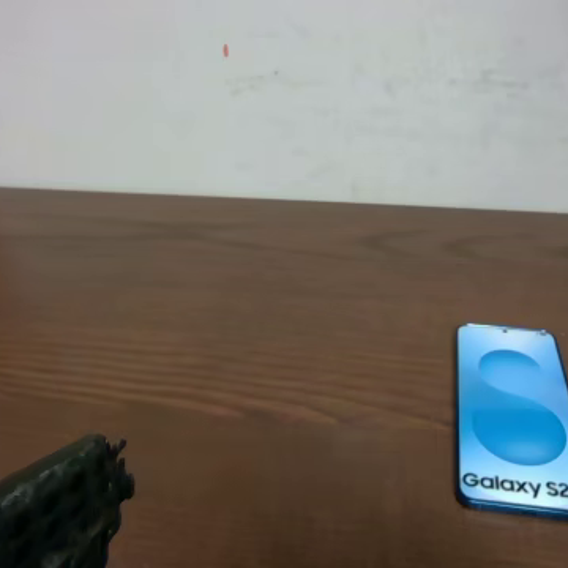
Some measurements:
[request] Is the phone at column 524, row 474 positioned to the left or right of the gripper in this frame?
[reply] right
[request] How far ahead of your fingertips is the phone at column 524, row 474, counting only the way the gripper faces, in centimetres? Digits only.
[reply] 13.4
